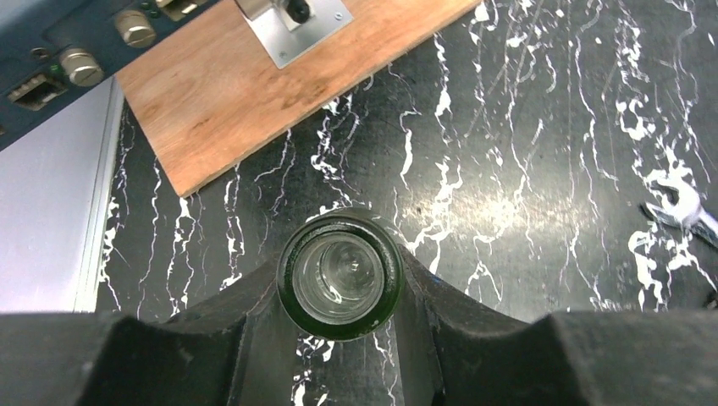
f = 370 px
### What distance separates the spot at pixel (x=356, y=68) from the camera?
39.6 cm.

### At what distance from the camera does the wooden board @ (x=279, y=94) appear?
40.4 cm.

